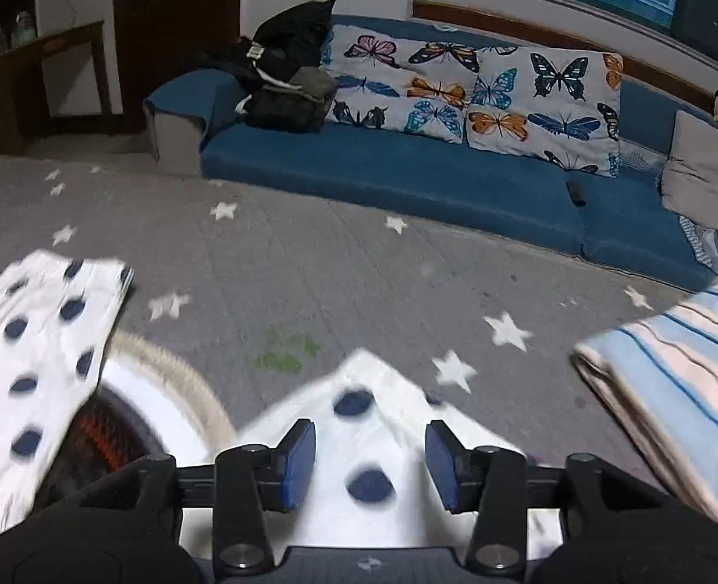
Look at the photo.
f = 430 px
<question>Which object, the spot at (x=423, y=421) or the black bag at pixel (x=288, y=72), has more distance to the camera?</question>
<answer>The black bag at pixel (x=288, y=72)</answer>
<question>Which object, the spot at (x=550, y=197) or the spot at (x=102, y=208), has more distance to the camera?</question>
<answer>The spot at (x=550, y=197)</answer>
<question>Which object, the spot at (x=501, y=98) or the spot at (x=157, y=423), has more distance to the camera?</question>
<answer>The spot at (x=501, y=98)</answer>
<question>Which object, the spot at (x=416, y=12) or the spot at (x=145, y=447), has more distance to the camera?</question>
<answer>The spot at (x=416, y=12)</answer>
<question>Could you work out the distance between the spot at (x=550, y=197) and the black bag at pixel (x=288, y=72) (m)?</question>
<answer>0.930 metres</answer>
